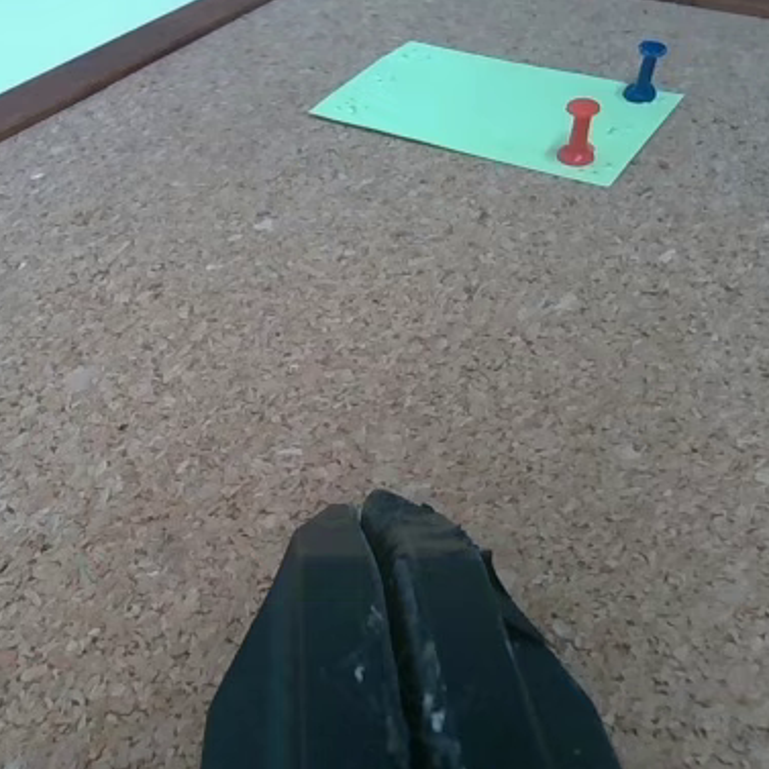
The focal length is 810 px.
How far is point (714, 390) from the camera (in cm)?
12.5
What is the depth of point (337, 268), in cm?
15.2
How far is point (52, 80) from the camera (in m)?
0.215
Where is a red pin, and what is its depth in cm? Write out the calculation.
Position in the image: (580, 133)
Edge pixels: (575, 166), (581, 99)
Size in the image = sqrt((581 - 575)^2 + (166 - 99)^2) = 67 px
True size ≈ 1.3 cm
Depth = focal length * true size / size in the image = 810 * 1.3 / 67 = 15.7 cm
